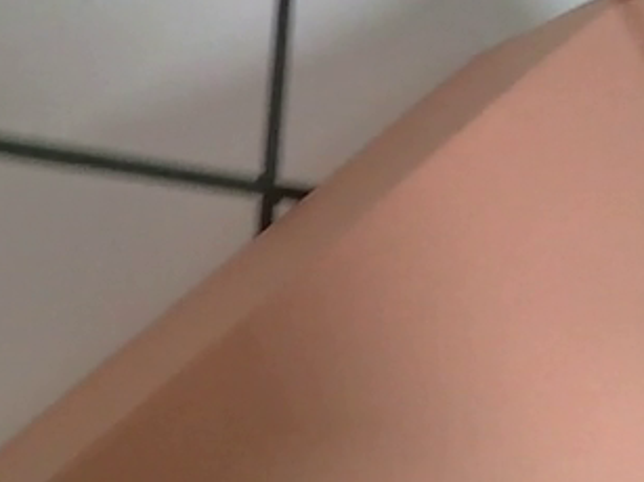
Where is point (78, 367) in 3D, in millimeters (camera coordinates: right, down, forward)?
(-44, 23, 147)

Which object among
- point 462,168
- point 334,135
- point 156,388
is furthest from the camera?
point 334,135

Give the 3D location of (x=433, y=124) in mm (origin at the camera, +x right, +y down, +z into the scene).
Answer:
(20, -22, 159)

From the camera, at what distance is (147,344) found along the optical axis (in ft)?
0.465

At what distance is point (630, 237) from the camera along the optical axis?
155 millimetres

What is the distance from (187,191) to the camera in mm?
159

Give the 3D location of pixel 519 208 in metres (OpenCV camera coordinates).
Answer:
(0.032, -0.005, 0.145)

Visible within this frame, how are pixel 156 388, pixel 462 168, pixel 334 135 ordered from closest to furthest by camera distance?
pixel 156 388, pixel 462 168, pixel 334 135

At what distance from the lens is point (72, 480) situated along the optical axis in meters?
0.106

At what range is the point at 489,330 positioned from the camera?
140 mm

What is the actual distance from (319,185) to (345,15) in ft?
0.125

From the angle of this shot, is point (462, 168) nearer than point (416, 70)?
Yes

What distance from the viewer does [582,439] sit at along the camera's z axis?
0.148m

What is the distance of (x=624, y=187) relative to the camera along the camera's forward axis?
15.5cm

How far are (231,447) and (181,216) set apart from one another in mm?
55

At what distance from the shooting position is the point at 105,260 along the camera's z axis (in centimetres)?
15.0

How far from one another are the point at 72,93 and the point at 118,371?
0.173ft

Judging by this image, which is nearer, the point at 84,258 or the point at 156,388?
the point at 156,388

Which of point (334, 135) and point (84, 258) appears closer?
point (84, 258)

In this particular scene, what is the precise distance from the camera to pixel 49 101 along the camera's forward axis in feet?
0.485

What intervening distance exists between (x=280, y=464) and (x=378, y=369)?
0.021 m

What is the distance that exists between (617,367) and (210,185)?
0.262 feet

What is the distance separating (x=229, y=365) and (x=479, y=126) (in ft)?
0.194
